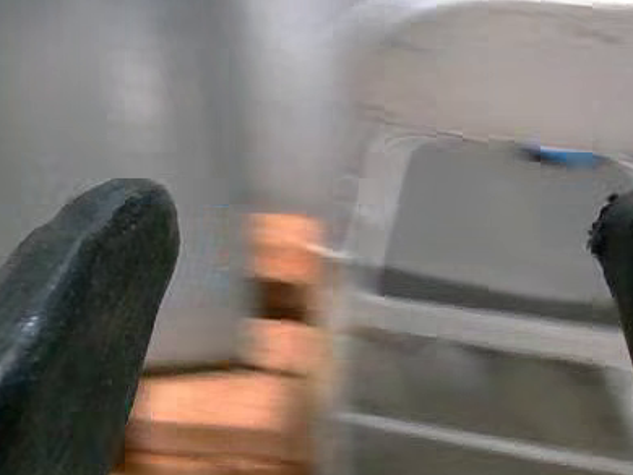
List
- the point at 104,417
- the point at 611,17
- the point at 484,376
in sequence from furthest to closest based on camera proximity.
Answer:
the point at 484,376 → the point at 611,17 → the point at 104,417

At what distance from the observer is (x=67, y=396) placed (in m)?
0.067

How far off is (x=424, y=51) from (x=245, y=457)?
597 mm

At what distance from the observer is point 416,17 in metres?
0.472

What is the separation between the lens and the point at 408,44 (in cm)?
49.3

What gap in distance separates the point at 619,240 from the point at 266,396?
0.808 metres

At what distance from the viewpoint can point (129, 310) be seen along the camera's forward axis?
0.085 meters

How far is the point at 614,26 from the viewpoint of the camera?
17.88 inches

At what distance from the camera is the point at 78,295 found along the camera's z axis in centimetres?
6.9

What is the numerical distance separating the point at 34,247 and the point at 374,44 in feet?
1.494

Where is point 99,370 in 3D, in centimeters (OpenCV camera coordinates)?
(-2.4, 1.5, 7.5)

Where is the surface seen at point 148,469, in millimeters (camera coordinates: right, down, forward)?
(-229, 314, 924)

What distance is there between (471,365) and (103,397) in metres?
0.823

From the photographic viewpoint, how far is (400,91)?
534mm

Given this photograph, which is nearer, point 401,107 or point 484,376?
point 401,107

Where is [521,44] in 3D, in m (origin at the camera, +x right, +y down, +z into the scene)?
(0.156, -0.147, 0.478)

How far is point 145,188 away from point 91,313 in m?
0.027

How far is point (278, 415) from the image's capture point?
0.858 m

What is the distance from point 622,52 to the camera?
0.471m

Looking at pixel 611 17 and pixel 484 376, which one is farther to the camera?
pixel 484 376

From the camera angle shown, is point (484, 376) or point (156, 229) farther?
point (484, 376)

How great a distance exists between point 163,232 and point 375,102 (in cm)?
47.3

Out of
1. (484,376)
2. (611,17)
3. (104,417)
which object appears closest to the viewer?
(104,417)
